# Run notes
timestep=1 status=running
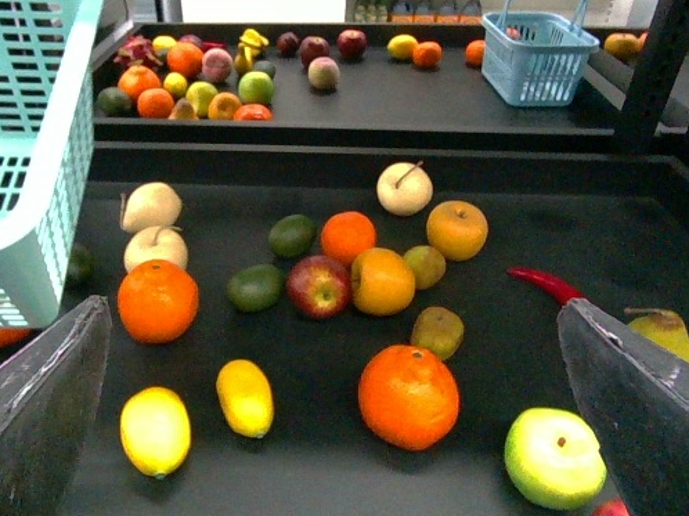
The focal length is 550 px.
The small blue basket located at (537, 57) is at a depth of 1343 millimeters.
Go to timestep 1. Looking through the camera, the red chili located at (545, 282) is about 758 millimeters away.
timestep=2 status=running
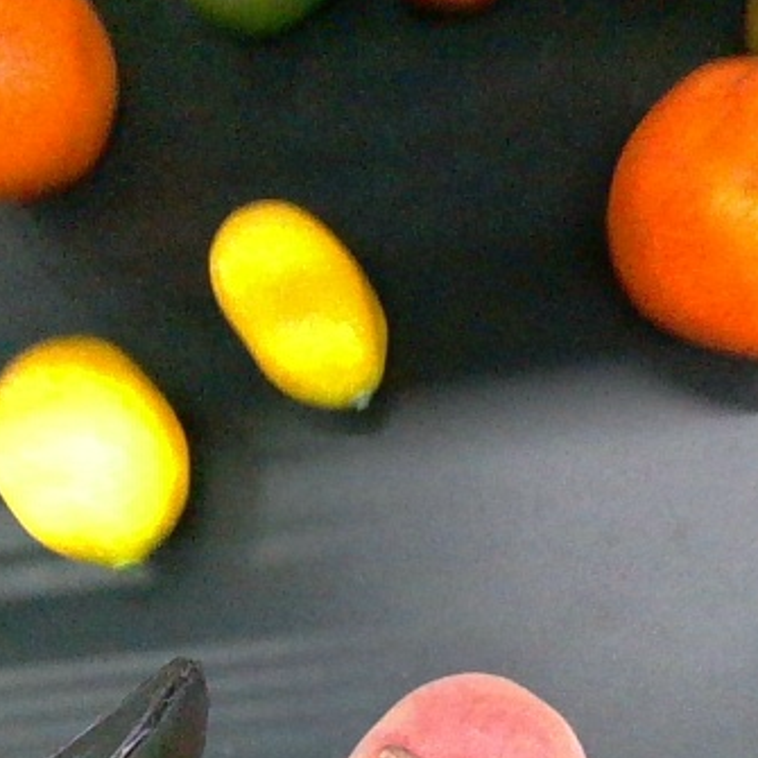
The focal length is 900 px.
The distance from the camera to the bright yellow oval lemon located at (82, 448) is 284 millimeters.
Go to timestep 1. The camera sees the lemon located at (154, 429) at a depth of 520 millimeters.
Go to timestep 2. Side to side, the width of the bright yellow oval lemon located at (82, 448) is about 80 millimeters.
